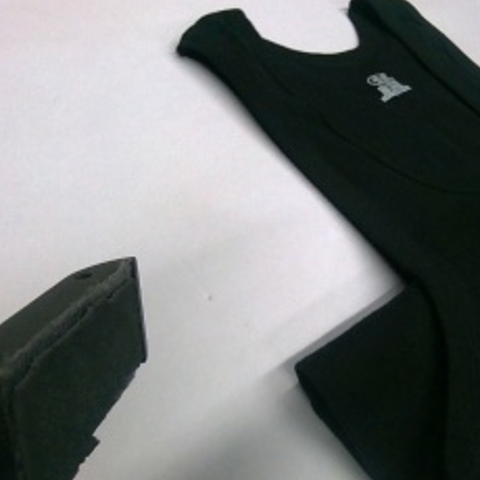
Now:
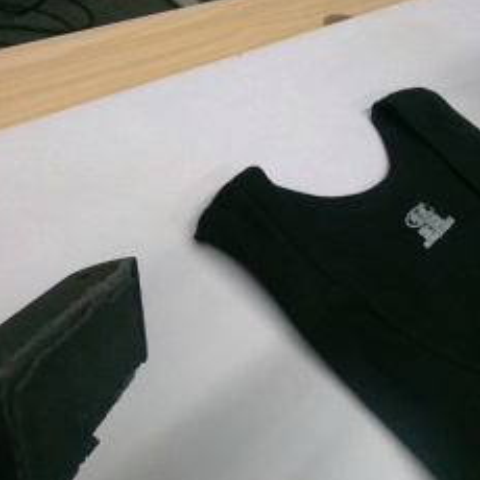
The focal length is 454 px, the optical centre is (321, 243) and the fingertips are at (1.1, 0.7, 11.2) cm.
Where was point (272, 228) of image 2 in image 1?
[248, 54]
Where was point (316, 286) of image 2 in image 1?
[280, 99]
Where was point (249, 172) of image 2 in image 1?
[231, 13]
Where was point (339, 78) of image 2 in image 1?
out of view
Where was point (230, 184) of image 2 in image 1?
[214, 16]
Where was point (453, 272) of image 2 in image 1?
[405, 119]
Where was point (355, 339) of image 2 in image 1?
[310, 139]
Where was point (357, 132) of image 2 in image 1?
[334, 18]
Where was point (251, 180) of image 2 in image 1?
[233, 20]
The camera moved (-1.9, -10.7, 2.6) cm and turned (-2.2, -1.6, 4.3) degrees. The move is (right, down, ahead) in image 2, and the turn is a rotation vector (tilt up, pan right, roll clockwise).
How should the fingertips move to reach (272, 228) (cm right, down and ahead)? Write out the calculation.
Same point in image 1: (248, 54)
Lens distortion: small
With the camera's turn undone = (248, 54) rotated by (2.2, 1.6, -4.3) degrees = (245, 40)
Disparity in y = 40 - 228 = -188 px
Pixels from centre = 40 - 243 = -203 px
Depth = (focal length * move down - pixels from centre * move ahead) / disparity = (454 * (-10.7) - (-203) * 2.6) / (-188) = (-4857.8 - (-527.8)) / (-188) = -4330 / (-188) = 23.0 cm
Right of the camera = (x - centre x) * depth / focal length = (272 - 321) * 23.0 / 454 = -2.5 cm
Down from the camera = (y - centre y) * depth / focal length = (228 - 243) * 23.0 / 454 = -0.8 cm
Offset = (right, down, depth) - fingertips = (-2.5, -0.8, 23.0) - (1.1, 0.7, 11.2) = (-3.6, -1.5, 11.8) cm
If I closed now, would that point be between the fingertips? no
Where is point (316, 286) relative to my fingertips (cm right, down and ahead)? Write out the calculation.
Same point in image 1: (280, 99)
Lens distortion: small
With the camera's turn undone = (280, 99) rotated by (2.2, 1.6, -4.3) degrees = (281, 83)
Disparity in y = 83 - 286 = -203 px
Pixels from centre = 83 - 243 = -160 px
Depth = (focal length * move down - pixels from centre * move ahead) / disparity = (454 * (-10.7) - (-160) * 2.6) / (-203) = (-4857.8 - (-416)) / (-203) = -4441.8 / (-203) = 21.9 cm
Right of the camera = (x - centre x) * depth / focal length = (316 - 321) * 21.9 / 454 = -0.2 cm
Down from the camera = (y - centre y) * depth / focal length = (286 - 243) * 21.9 / 454 = 2.1 cm
Offset = (right, down, depth) - fingertips = (-0.2, 2.1, 21.9) - (1.1, 0.7, 11.2) = (-1.3, 1.4, 10.7) cm
If I closed now, would that point be between the fingertips? no
